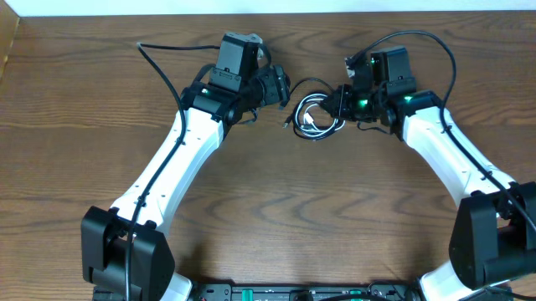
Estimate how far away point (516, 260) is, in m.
0.450
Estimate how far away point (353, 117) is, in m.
0.759
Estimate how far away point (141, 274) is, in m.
0.429
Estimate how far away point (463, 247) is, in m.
0.468
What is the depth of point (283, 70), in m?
0.701
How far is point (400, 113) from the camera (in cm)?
59.2
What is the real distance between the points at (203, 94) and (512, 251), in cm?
43.9
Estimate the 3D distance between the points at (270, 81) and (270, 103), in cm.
3.9
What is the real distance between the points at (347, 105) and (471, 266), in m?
0.374
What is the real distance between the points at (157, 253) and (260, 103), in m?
0.364
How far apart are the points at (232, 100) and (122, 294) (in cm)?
28.7
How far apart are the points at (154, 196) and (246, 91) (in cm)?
25.7
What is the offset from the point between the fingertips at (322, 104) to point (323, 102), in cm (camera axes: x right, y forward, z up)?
0.0, -1.0, 0.2
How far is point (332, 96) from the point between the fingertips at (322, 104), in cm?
4.1
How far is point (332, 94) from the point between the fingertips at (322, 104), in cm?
4.5
